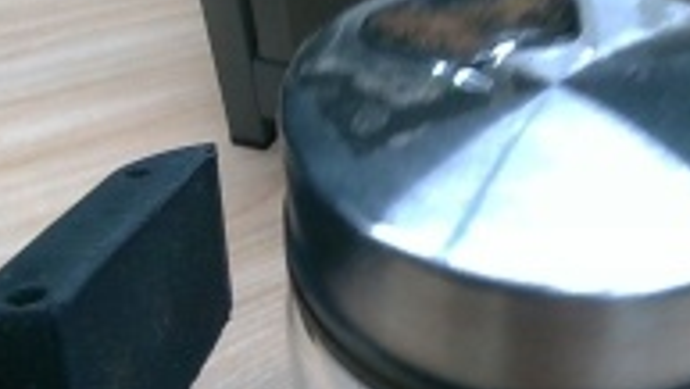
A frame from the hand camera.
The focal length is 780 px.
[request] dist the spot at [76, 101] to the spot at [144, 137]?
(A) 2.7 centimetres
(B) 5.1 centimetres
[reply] A
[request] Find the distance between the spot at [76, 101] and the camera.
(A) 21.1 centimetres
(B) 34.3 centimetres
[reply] A
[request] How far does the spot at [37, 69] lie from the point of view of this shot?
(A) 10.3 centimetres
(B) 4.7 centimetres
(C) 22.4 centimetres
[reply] C
